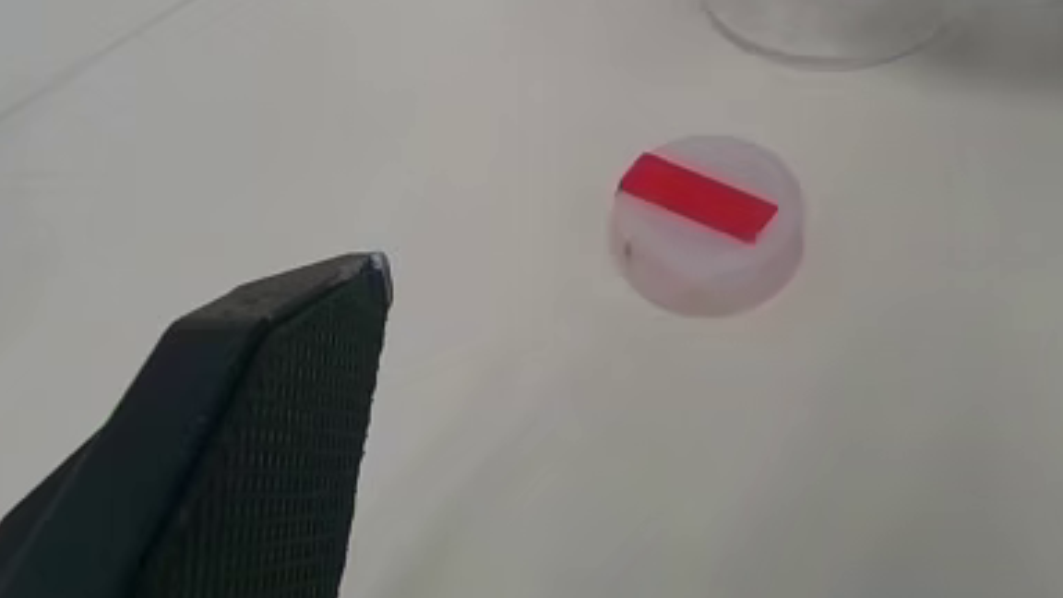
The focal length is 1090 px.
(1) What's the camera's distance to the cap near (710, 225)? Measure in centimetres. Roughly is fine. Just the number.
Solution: 21
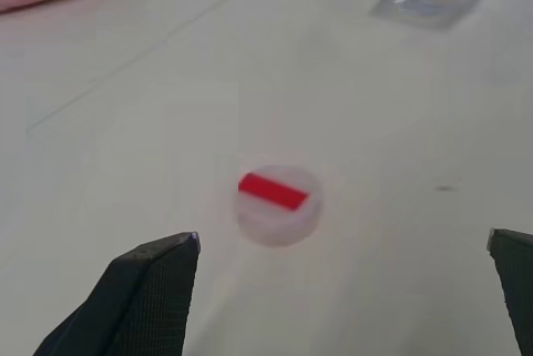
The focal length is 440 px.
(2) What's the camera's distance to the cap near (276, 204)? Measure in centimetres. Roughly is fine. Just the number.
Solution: 17
